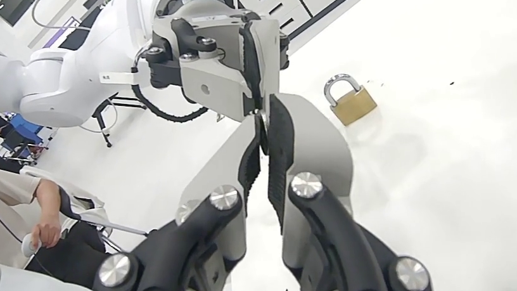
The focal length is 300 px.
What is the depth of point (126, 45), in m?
0.335
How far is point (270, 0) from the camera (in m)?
1.964
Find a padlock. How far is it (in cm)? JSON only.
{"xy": [356, 104], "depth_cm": 34.4}
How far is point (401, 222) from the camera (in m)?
0.244
